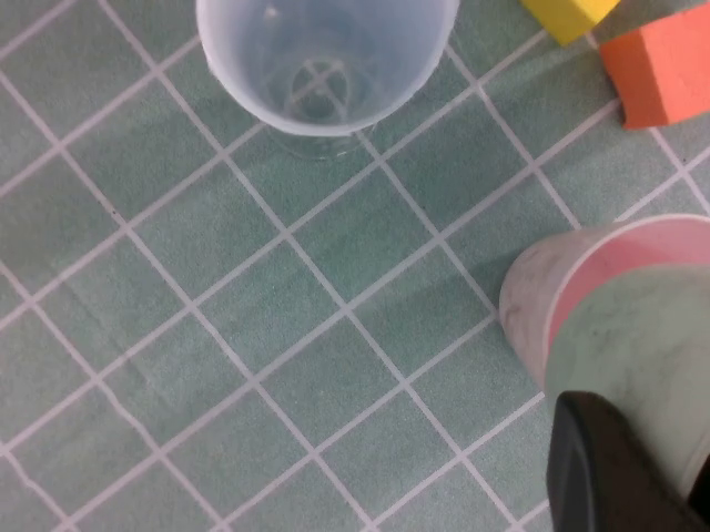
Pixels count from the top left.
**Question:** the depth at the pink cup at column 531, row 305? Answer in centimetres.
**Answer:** Relative to the camera, the pink cup at column 531, row 305 sits at a depth of 22.3 centimetres.

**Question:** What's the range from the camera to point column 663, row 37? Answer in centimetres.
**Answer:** The depth of point column 663, row 37 is 24.2 centimetres.

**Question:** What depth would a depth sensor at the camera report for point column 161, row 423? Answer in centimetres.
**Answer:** Point column 161, row 423 lies at roughly 27.9 centimetres from the camera.

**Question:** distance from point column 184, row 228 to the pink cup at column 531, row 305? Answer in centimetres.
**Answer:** The Euclidean distance from point column 184, row 228 to the pink cup at column 531, row 305 measures 14.0 centimetres.

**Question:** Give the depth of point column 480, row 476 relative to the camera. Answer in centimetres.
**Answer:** From the lens, point column 480, row 476 is about 29.1 centimetres away.

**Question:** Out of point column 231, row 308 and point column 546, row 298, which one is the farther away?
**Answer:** Measured from the camera, the farther of point column 231, row 308 and point column 546, row 298 is point column 231, row 308.

